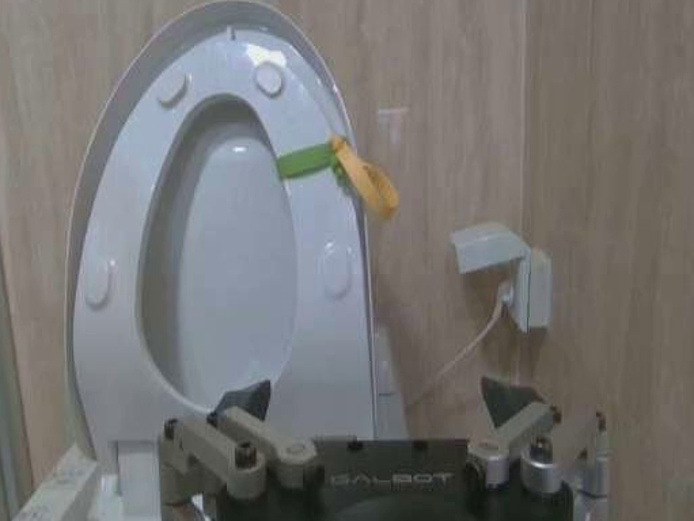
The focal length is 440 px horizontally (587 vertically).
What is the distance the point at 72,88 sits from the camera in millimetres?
861

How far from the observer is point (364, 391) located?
1.685 ft

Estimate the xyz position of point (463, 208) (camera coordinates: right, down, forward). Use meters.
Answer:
(0.230, -0.077, 0.849)

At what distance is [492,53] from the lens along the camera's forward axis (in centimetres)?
80.8

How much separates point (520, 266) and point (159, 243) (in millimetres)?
553

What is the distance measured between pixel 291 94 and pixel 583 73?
397 mm

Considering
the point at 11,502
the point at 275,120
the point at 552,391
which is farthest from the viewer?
the point at 11,502

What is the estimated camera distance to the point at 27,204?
0.900 metres

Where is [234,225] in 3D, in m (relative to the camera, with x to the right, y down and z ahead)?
(-0.152, -0.035, 0.597)

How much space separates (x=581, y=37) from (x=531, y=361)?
42.1 cm

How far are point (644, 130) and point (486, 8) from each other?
42.8cm

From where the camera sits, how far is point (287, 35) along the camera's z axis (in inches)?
22.56

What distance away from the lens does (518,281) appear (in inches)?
28.60

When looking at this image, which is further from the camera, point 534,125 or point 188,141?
point 534,125

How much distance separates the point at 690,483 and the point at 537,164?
1.540 feet

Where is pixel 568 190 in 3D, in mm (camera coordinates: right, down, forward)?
(329, -78, 634)

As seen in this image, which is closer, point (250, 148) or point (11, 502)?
point (250, 148)

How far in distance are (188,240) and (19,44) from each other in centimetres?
57.3

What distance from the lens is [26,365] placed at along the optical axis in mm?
930

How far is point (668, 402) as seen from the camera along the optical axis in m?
0.415

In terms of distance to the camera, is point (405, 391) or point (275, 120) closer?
point (275, 120)

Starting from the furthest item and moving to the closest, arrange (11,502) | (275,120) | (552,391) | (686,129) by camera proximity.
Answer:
(11,502), (552,391), (275,120), (686,129)

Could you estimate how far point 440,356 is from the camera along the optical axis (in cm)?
88.0
